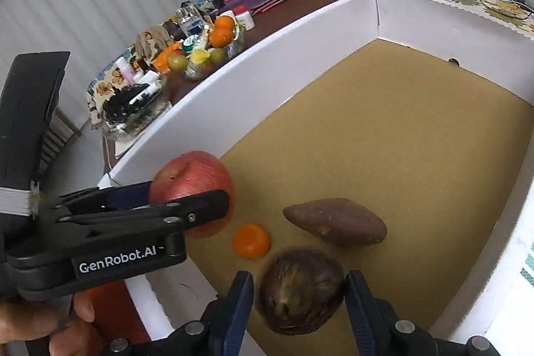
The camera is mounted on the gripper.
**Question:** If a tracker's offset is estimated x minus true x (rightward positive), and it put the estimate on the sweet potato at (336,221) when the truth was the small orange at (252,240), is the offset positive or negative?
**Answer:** positive

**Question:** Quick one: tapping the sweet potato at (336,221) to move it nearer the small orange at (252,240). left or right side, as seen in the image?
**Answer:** right

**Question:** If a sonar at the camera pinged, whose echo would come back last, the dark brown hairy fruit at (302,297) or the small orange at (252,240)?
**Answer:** the small orange

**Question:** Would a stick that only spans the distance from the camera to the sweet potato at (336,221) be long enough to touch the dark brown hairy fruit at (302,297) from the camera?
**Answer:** yes

